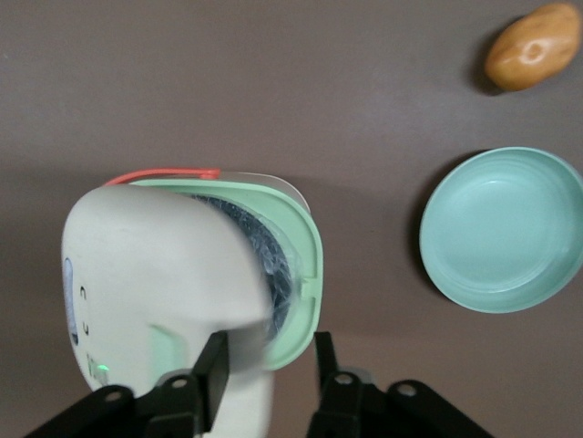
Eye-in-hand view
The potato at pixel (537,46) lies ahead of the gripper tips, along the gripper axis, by 0.208 meters.
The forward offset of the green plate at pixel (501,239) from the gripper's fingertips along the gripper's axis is 0.270 meters.
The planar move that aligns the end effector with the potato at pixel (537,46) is 0.242 meters right and 0.196 meters up.
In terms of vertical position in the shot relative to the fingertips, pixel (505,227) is further up.
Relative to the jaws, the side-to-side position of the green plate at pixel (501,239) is 0.257 meters right.
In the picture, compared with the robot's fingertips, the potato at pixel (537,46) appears higher.
